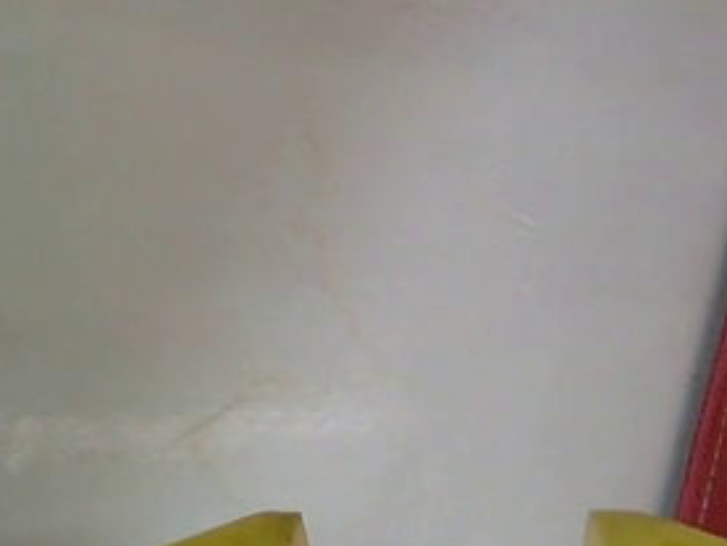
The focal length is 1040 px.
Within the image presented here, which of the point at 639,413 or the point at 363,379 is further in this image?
the point at 639,413

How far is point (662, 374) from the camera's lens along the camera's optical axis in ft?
0.56

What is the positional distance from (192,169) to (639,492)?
0.10 meters

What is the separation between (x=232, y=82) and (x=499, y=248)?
0.156 ft

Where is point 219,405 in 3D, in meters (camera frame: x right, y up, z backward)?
(-0.018, -0.016, -0.132)

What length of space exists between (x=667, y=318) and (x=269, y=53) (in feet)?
0.28

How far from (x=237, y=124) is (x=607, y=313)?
2.78 inches

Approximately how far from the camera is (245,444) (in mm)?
136

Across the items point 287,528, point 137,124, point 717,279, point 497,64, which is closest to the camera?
point 287,528

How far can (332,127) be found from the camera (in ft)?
0.42

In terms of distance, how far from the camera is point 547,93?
141 millimetres

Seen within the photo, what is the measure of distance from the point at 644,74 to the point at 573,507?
72mm

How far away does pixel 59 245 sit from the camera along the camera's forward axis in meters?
0.12

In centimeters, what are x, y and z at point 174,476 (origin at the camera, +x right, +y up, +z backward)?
(-2.3, -2.5, -13.3)

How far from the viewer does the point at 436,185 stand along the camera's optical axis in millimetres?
137

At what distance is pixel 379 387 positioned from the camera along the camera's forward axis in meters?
0.14

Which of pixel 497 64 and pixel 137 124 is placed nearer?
pixel 137 124

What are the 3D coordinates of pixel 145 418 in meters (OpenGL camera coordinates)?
(-0.026, -0.017, -0.128)

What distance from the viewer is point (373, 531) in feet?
0.50

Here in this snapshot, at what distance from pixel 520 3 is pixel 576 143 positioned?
23mm

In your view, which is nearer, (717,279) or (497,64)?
(497,64)

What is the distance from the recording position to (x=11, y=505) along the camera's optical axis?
0.12 m

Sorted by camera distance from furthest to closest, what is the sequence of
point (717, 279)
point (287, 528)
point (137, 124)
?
point (717, 279), point (137, 124), point (287, 528)
